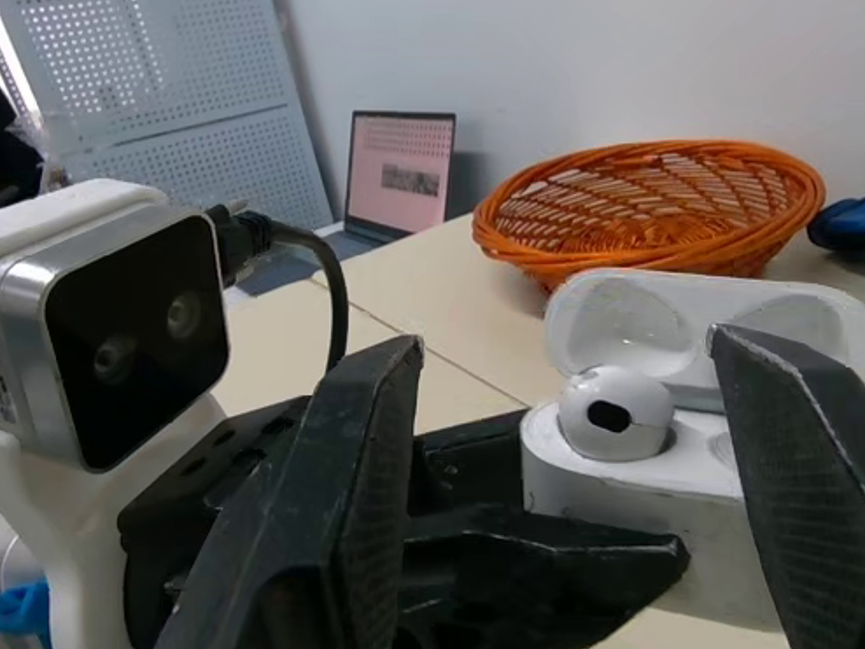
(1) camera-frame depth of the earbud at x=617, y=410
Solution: It's 11.0 cm away.
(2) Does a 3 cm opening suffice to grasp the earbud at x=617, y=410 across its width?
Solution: yes
